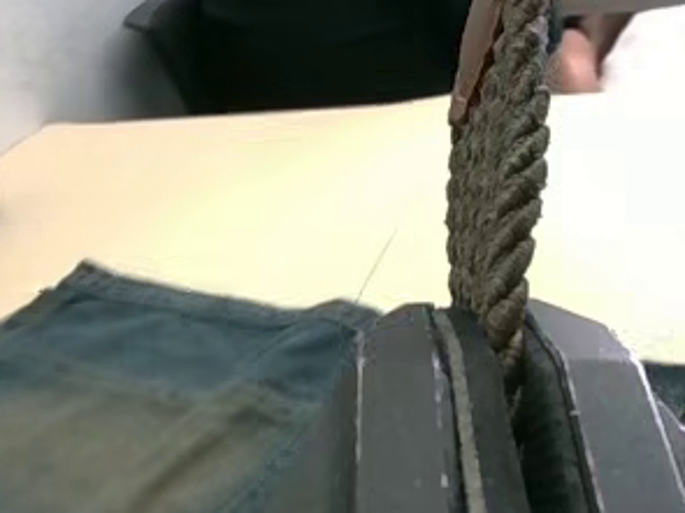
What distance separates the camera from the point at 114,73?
3.251ft

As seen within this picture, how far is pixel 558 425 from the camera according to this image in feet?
0.226

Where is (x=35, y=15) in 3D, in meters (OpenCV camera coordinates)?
(-0.286, -0.225, 0.895)

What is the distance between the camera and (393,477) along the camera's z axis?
6.4cm

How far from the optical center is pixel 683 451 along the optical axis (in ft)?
0.216

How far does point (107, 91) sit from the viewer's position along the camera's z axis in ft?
3.214

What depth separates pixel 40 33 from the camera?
2.937 feet

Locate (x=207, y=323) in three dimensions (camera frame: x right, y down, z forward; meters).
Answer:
(-0.070, 0.035, 0.483)

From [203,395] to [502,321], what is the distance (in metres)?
0.346

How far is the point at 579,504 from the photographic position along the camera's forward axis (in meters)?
0.063

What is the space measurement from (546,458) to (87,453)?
1.147 ft

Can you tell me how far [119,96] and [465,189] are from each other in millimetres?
941

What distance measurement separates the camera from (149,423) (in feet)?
1.320

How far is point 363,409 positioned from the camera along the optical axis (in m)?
0.070

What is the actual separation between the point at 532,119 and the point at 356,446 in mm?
41

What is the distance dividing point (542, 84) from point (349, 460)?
1.84 inches

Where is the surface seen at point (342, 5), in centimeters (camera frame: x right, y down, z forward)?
(0.0, -24.6, 92.4)
